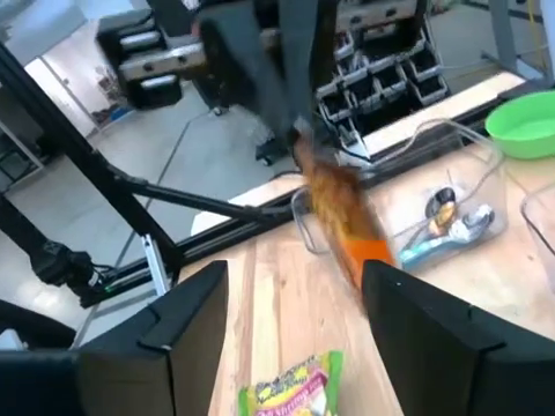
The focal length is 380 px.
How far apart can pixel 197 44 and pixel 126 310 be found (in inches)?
91.72

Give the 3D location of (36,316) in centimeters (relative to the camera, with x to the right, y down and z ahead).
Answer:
(-87.7, 39.3, 130.4)

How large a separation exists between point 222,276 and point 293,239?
59.3 cm

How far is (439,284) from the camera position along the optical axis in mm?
469

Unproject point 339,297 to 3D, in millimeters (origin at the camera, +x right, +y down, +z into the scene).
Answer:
(86, 125, 527)

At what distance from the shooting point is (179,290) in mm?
82

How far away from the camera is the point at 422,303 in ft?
0.254

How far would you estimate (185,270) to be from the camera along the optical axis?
30.34 inches

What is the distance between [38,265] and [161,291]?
283 millimetres

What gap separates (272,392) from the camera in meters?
0.414

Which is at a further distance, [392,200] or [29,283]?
[29,283]

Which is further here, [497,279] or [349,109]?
[349,109]

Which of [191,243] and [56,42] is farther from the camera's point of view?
[56,42]

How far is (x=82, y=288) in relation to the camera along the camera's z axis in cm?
82.7

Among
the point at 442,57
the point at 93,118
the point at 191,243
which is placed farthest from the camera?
the point at 93,118

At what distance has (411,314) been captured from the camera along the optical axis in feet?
0.260

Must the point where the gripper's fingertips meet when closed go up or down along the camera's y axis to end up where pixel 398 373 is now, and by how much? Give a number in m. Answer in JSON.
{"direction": "down", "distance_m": 0.019}

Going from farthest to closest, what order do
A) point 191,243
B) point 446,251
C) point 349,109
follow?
point 349,109, point 191,243, point 446,251

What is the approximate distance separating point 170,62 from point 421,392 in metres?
0.204

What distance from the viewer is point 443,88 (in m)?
2.195

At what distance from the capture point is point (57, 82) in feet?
15.786

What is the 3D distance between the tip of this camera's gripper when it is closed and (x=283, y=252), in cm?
55.8

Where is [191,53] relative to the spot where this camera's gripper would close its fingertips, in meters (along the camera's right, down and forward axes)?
(-0.055, -0.108, 0.103)

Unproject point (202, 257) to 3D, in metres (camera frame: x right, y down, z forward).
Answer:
(-0.157, 0.103, 0.775)

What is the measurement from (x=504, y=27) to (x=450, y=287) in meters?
2.449

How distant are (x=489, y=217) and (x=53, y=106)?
670 millimetres

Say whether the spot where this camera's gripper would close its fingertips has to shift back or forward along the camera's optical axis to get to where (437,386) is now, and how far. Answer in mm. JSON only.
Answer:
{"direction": "back", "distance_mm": 38}
